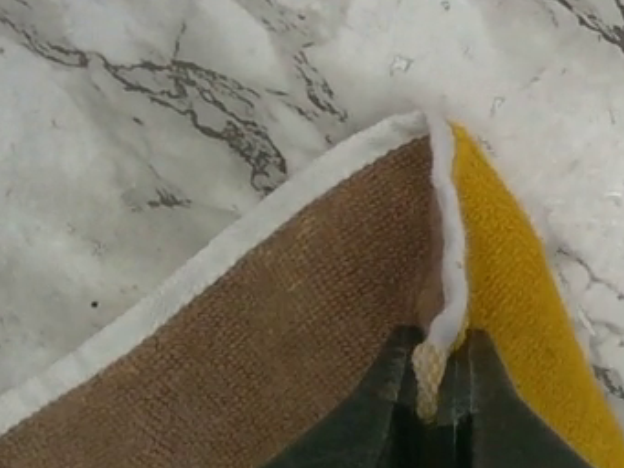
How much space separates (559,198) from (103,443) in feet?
0.345

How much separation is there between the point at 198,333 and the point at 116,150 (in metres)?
0.039

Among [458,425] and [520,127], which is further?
[520,127]

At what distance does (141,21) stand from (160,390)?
0.072 m

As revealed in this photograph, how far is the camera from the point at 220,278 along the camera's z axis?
16.4 centimetres

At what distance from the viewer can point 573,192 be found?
0.514 feet

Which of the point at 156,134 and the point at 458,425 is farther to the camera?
the point at 156,134

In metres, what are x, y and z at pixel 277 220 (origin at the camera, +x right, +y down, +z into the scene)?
(-0.006, -0.003, 0.161)

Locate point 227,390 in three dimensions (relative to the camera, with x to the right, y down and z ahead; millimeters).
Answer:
(-16, 32, 166)

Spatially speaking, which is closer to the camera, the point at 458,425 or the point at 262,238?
the point at 458,425

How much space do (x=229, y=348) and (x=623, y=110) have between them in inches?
3.65

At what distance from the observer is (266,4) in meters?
0.156

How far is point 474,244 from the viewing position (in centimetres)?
15.1

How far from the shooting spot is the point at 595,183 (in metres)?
0.156

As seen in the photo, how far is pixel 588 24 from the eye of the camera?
5.93 inches

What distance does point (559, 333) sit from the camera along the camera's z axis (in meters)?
0.154

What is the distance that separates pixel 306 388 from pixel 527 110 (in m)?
0.072

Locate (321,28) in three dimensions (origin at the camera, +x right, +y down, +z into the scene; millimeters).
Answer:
(2, -40, 156)

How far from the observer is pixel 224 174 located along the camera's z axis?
0.532 feet

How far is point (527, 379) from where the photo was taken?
5.96 inches

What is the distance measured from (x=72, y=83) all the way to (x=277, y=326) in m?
0.060
